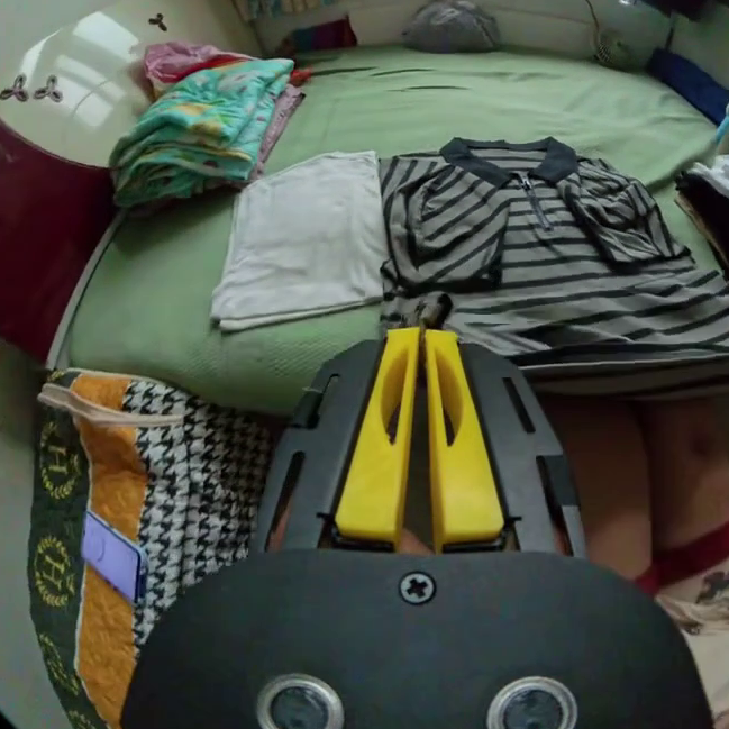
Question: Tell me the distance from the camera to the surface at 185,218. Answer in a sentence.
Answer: The surface at 185,218 sits 65.2 cm from the camera.

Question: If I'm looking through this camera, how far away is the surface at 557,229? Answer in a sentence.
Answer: The surface at 557,229 has a depth from the camera of 43.9 cm.

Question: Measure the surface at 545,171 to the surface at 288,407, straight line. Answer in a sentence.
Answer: In the real scene, the surface at 545,171 and the surface at 288,407 are separated by 66.0 cm, point to point.

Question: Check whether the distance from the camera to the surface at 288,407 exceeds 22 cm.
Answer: yes

